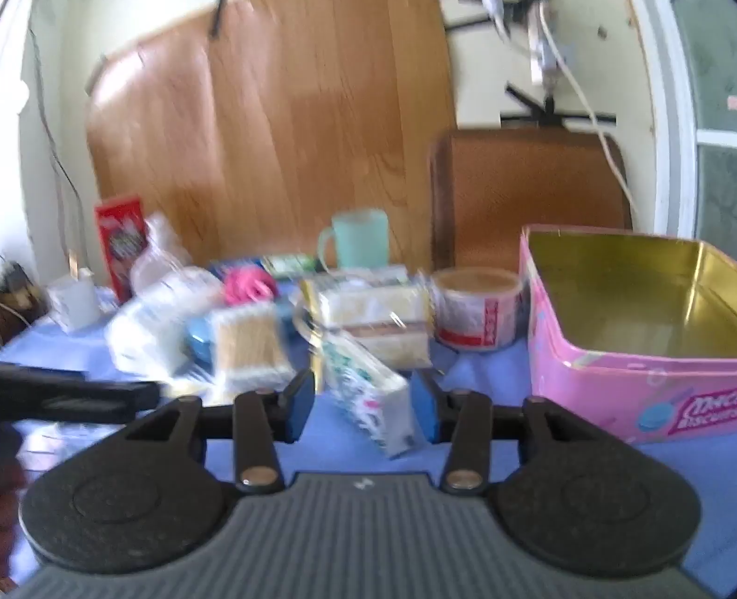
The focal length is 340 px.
Prompt: Of the point at (474, 528) and the point at (416, 22), which lies nearer to the camera?
Response: the point at (474, 528)

Prompt: Depth reading at the point at (477, 387)? No need to be exact.
Response: 10 in

Prompt: Between the point at (380, 5) and the point at (475, 574), what's closest to the camera?
Response: the point at (475, 574)

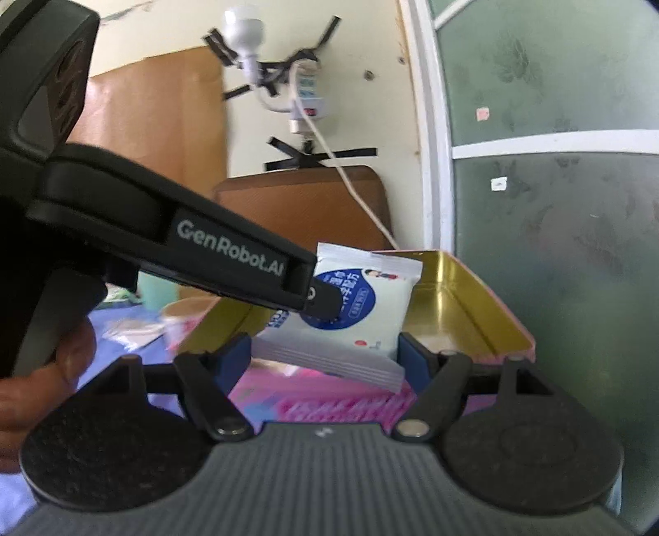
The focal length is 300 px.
Prompt: Of the point at (347, 198) and the point at (345, 304), which lies nearer to the camera?
Response: the point at (345, 304)

Prompt: Depth reading at the point at (265, 182)? No need to be exact.
Response: 23 in

Prompt: Between the point at (557, 117) and the point at (409, 365), what's closest to the camera?
Response: the point at (409, 365)

